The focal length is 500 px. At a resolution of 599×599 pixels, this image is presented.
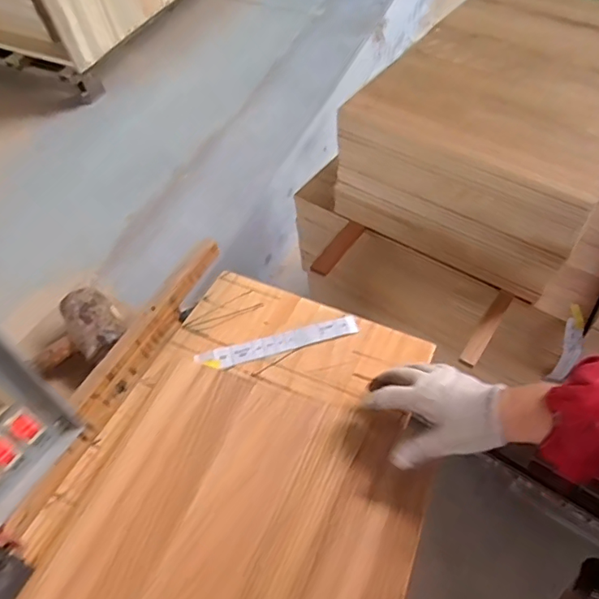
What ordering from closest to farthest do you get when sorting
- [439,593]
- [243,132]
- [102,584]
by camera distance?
[102,584] → [439,593] → [243,132]

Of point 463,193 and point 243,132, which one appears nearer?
point 463,193

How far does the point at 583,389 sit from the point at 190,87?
1818mm

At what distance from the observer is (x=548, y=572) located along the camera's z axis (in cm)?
115.2

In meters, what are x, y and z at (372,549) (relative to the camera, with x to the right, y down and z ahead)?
(0.070, 0.239, 0.458)

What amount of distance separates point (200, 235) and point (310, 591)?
1.203 meters

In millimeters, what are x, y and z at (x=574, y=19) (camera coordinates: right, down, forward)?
(552, -561, 959)

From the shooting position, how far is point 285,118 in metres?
1.679

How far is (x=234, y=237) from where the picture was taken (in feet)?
5.191

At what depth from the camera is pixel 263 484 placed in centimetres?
50.5

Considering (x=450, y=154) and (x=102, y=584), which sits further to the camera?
(x=450, y=154)

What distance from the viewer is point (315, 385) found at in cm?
59.7

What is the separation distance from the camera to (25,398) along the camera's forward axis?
33.0cm

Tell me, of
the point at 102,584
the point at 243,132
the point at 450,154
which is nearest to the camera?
the point at 102,584

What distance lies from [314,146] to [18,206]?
946mm

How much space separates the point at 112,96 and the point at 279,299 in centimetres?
141.8

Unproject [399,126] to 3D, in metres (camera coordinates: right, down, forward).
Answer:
(0.163, -0.275, 0.789)

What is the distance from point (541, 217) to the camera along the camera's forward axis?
0.703 metres

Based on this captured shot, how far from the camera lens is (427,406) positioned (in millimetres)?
464

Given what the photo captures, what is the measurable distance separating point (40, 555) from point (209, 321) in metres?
0.304

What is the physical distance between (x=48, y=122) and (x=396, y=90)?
1365 millimetres

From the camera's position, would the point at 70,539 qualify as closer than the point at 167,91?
Yes

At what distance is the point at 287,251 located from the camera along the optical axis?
159.6 centimetres
